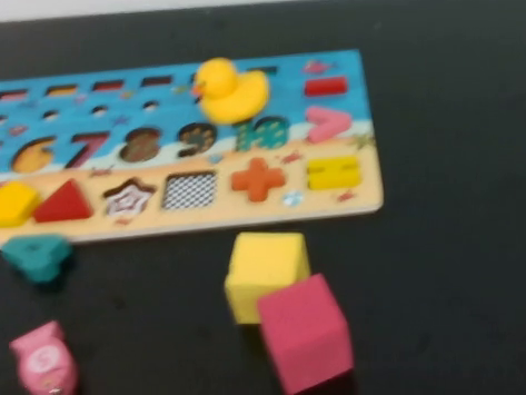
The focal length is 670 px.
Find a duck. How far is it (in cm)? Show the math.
Location: (234, 97)
Edges: (231, 62), (231, 122)
Size in the image = 122 − 62 = 60 px
Real size ≈ 3.7 cm
Depth = focal length × real size / size in the image = 670 × 3.7 / 60 = 41.3 cm
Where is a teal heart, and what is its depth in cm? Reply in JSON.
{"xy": [38, 256], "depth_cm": 34.9}
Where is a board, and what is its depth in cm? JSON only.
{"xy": [154, 169], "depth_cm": 40.3}
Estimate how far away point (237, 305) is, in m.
0.31
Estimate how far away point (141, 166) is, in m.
0.41
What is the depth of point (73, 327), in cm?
32.8
